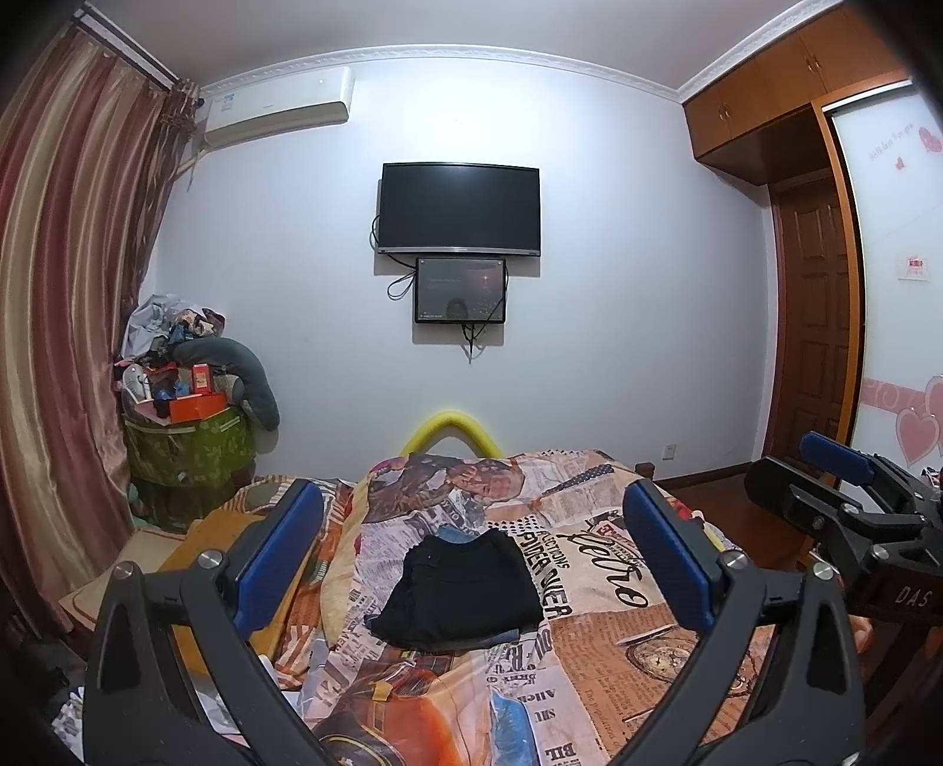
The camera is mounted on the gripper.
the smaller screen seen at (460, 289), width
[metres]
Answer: About 0.392 metres, judging by the image.
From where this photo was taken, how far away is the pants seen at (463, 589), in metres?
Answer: 0.522 metres or so.
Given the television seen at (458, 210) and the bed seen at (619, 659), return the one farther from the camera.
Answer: The television lies farther out.
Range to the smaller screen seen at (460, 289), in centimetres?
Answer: Roughly 154.6 centimetres from the viewpoint.
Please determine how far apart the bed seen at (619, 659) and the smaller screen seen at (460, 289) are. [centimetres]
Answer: My estimate is 144.3 centimetres.
